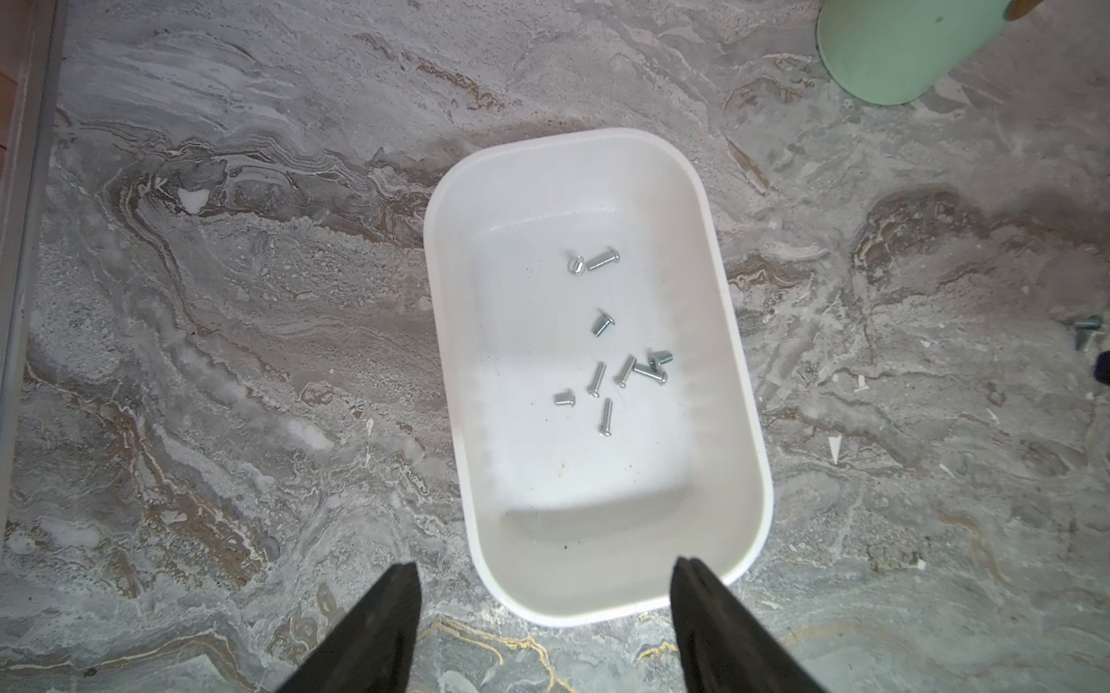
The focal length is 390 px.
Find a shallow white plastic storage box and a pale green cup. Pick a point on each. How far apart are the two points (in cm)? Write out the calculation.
Shallow white plastic storage box: at (587, 509), depth: about 25.7 cm
Pale green cup: at (888, 44), depth: about 26.6 cm
Gap in the image plane: about 36.0 cm
Depth gap = 26.6 - 25.7 = 0.9 cm
Distance = sqrt(gap in the image plane^2 + depth gap^2) = sqrt(36.0^2 + 0.9^2) = 36.0 cm
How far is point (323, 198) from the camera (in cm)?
27.6
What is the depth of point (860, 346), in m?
0.281
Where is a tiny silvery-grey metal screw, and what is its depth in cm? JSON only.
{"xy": [610, 256], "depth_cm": 27.6}
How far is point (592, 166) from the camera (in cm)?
24.2
